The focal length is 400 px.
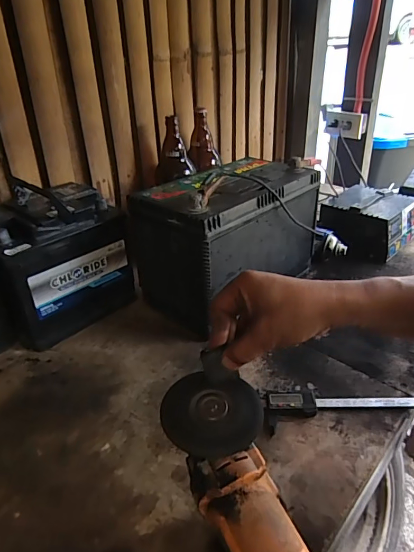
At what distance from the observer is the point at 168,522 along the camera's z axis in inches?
15.35

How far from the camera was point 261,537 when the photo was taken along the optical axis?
31.5cm

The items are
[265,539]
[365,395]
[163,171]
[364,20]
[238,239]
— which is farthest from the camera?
[364,20]

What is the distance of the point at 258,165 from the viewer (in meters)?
0.724

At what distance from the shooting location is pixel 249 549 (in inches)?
12.33

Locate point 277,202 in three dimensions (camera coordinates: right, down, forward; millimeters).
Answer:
(113, -117, 613)

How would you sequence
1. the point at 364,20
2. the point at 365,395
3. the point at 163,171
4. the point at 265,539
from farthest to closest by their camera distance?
the point at 364,20
the point at 163,171
the point at 365,395
the point at 265,539

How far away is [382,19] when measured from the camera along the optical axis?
3.372ft

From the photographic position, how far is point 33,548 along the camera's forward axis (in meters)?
0.379

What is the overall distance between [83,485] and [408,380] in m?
0.424

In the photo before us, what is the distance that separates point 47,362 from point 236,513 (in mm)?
374

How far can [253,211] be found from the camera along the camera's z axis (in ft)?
1.905

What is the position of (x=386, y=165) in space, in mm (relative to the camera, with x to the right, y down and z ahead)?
(795, -492, 1695)

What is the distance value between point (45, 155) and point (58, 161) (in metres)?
0.025

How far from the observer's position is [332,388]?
52.5 centimetres

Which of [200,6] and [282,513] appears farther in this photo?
[200,6]

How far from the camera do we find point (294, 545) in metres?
0.313

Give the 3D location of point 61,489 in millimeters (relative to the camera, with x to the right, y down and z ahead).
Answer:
(-150, 222, 426)

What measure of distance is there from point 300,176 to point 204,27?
1.537ft

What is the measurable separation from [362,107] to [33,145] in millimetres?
947

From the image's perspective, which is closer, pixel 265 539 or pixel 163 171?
pixel 265 539

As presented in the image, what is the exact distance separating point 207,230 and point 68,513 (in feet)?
1.141

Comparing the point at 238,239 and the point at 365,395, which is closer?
the point at 365,395
